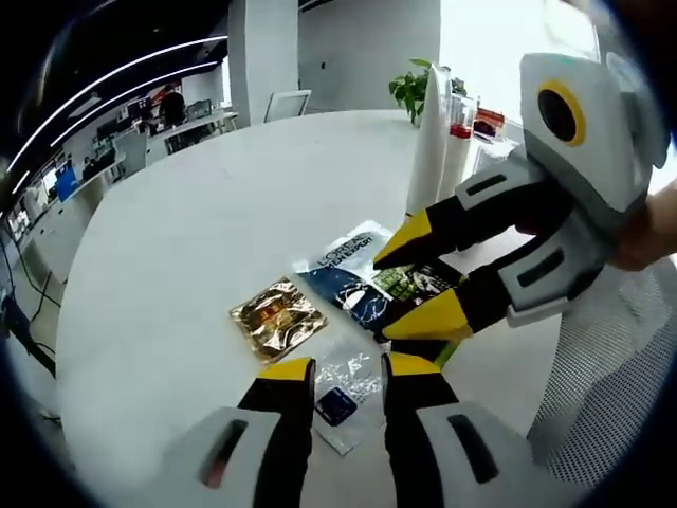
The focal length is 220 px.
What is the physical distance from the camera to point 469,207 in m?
0.11

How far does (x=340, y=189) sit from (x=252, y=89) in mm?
2668

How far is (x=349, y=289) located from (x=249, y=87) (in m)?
2.84

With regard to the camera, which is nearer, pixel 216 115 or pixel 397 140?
pixel 397 140

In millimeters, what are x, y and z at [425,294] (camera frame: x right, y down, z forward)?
(73, 37, 189)

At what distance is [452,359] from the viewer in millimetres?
147

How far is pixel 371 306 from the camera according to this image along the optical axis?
0.18m

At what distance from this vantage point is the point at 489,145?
0.80 meters

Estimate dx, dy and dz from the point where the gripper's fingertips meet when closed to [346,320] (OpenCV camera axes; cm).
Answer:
(0.5, 0.4, 5.2)

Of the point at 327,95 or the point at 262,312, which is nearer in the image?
the point at 262,312

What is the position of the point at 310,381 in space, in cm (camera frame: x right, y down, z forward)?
(-1.4, 5.5, 8.4)

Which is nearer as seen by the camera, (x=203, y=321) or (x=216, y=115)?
(x=203, y=321)

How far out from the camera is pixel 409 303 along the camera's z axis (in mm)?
182

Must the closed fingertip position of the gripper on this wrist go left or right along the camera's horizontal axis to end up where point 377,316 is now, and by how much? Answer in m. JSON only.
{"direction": "right", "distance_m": 0.029}

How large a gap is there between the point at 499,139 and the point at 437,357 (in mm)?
1464

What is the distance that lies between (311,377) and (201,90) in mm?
6429

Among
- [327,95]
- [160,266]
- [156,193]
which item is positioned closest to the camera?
[160,266]

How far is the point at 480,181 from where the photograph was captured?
11.5 cm

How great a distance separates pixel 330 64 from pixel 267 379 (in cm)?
356.9

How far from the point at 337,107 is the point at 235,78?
1.53m

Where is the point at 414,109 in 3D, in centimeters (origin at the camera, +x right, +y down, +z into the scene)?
(30.4, -62.0, 78.9)

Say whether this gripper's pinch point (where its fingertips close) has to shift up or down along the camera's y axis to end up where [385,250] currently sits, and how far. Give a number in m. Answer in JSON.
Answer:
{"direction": "up", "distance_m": 0.052}

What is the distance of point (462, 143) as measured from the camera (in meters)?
0.20

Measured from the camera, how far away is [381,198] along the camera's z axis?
1.062 ft

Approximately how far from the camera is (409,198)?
221 millimetres

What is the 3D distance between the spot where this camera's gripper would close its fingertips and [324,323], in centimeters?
5.1

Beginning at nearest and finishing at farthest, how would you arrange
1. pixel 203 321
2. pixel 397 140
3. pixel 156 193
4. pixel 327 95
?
1. pixel 203 321
2. pixel 156 193
3. pixel 397 140
4. pixel 327 95
